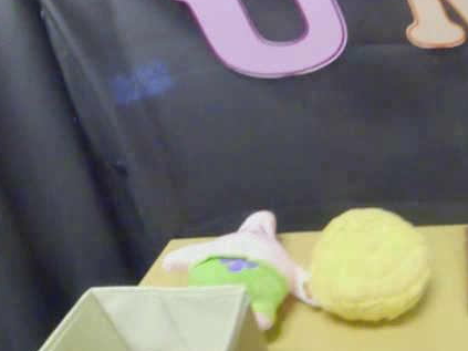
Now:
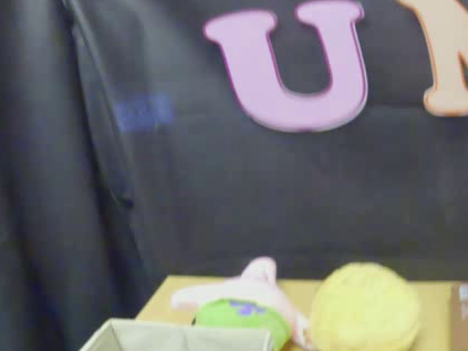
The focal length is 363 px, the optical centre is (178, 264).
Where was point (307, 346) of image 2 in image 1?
[308, 300]
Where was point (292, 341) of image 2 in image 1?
[293, 296]
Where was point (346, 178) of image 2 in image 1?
[340, 122]
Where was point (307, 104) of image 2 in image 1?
[286, 49]
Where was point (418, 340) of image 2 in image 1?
[430, 289]
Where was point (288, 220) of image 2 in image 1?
[288, 170]
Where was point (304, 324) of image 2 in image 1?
[304, 278]
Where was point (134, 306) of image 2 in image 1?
[139, 272]
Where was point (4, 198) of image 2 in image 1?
out of view
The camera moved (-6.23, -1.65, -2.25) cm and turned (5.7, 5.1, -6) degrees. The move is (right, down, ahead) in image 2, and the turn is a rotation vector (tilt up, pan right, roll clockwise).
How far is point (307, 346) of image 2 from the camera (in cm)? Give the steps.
In image 1: (308, 300)
Lens distortion: too large to triangulate
Depth ≈ 49.7 cm
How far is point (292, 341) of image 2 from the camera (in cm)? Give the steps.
In image 1: (293, 296)
Lens distortion: too large to triangulate
Depth ≈ 53.0 cm
